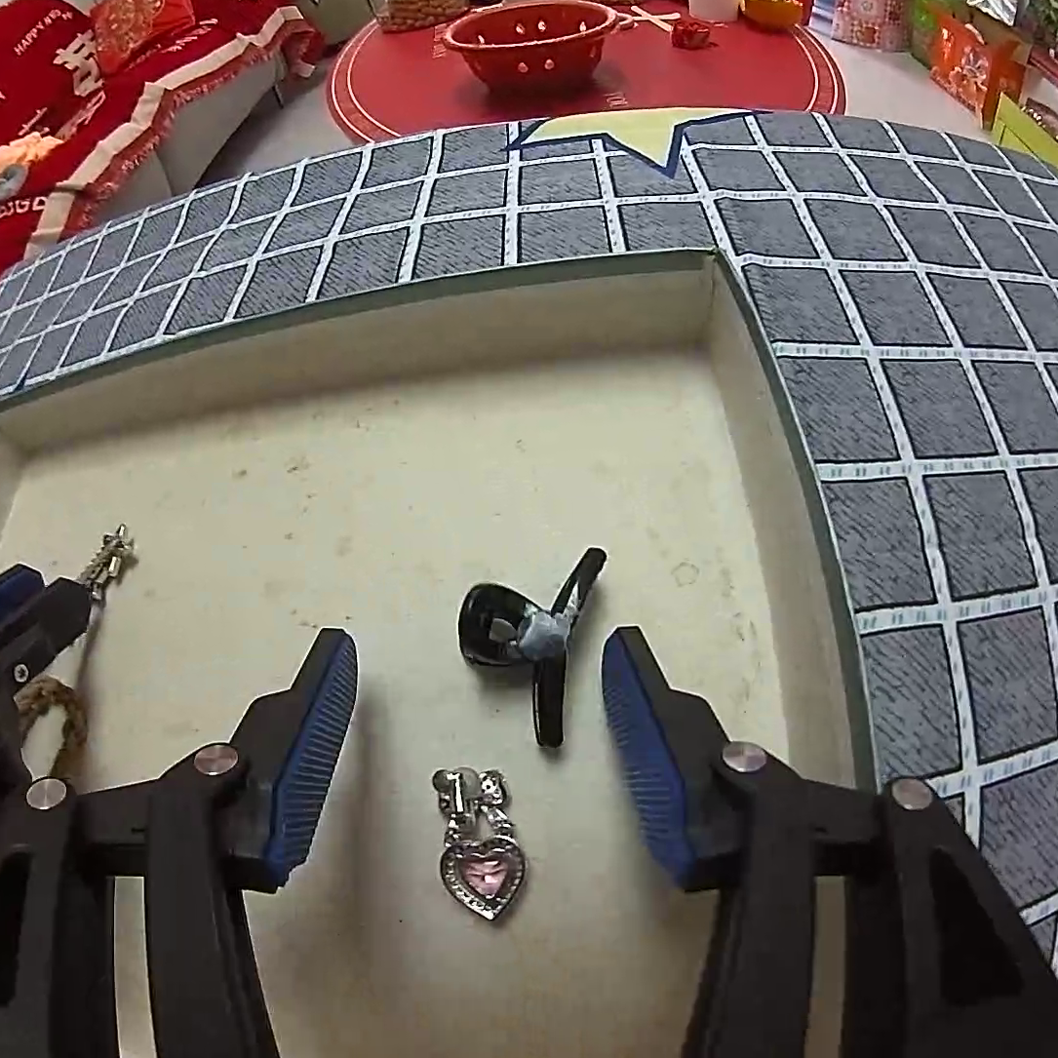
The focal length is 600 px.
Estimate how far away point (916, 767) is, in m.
0.099
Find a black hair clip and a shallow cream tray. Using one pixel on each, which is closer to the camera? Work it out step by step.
Black hair clip: at (505, 630), depth ≈ 12.1 cm
Shallow cream tray: at (348, 463), depth ≈ 17.0 cm
Compare the depths: 12.1 < 17.0
Closer to the camera: black hair clip
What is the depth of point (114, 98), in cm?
100.5
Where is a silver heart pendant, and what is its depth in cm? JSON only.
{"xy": [484, 873], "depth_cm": 10.7}
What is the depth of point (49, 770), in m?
0.138
